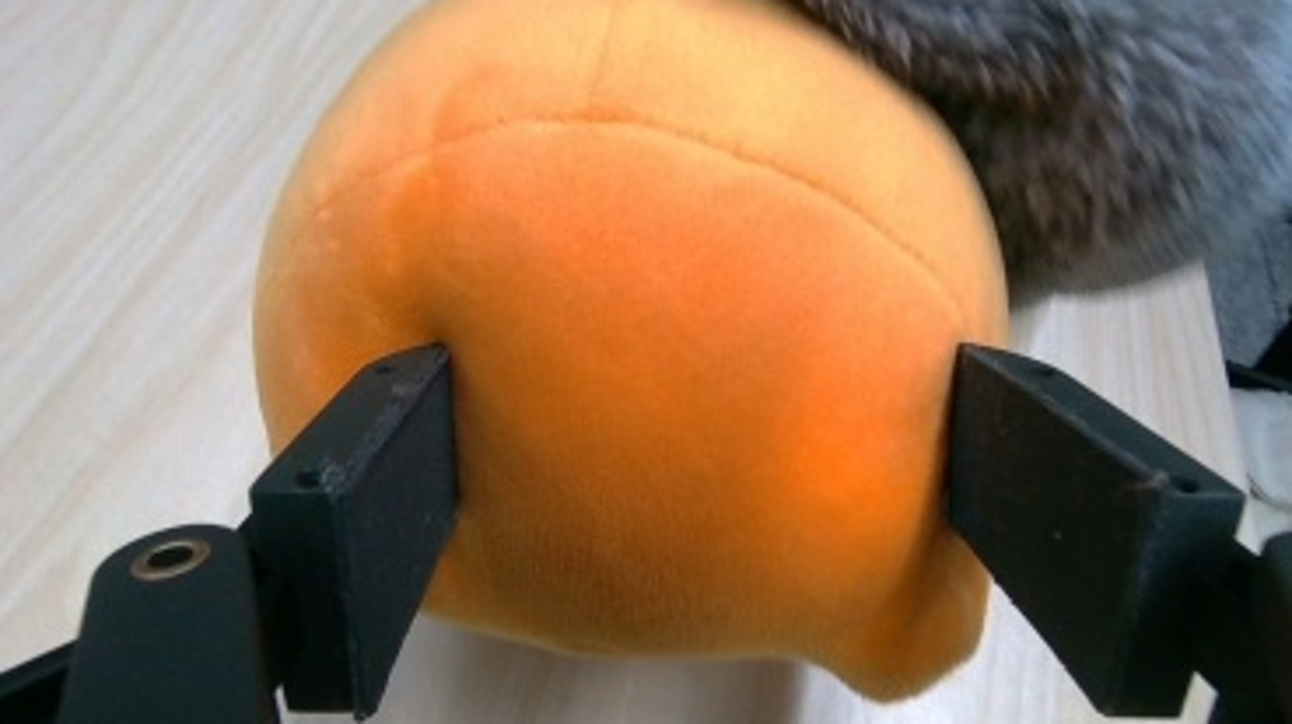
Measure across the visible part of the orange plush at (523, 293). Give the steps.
Physical size ≈ 8.9 cm
Opposite edges: (263, 253), (952, 359)
Size in pixels = √((952 − 263)² + (359 − 253)²) = 697 px
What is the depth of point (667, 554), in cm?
9.1
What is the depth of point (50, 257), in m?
0.21
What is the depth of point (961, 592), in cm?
9.9
